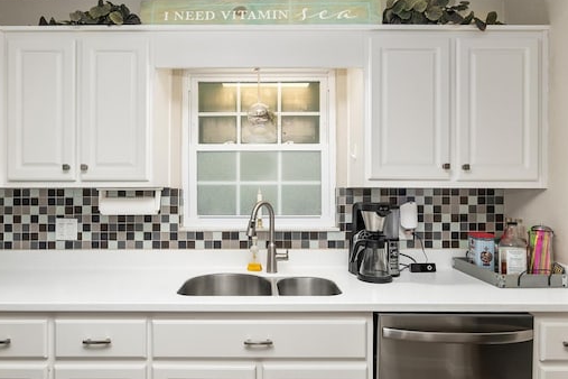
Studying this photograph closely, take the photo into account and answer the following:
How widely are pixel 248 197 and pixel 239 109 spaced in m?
0.51

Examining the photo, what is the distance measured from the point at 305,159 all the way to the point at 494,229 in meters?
1.12

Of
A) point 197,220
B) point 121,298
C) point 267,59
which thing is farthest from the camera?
point 197,220

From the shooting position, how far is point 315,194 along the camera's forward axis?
251cm

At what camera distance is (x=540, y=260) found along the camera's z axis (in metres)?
2.05

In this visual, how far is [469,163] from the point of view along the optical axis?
213cm

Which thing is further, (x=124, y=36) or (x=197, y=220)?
(x=197, y=220)

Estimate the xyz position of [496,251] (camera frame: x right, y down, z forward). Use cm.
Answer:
(105, 31, 220)

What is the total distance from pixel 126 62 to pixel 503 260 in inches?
79.4

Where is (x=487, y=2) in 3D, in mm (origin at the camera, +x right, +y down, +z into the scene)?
(1149, -1056, 2507)

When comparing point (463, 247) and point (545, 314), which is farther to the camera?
point (463, 247)

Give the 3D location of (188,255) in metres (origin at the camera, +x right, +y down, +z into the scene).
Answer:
(-0.53, 0.37, 2.37)

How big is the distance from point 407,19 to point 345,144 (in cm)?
68

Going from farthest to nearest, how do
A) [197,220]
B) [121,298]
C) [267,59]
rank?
[197,220] > [267,59] > [121,298]

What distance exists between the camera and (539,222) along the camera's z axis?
7.28ft

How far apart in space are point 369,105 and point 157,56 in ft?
3.42

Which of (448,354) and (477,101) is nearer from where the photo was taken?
(448,354)

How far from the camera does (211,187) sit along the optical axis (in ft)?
8.12

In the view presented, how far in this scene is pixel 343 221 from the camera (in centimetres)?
244

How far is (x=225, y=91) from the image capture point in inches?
97.0

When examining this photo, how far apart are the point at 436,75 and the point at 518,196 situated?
826 mm

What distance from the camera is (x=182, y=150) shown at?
2426 mm

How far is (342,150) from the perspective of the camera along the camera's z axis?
7.92ft
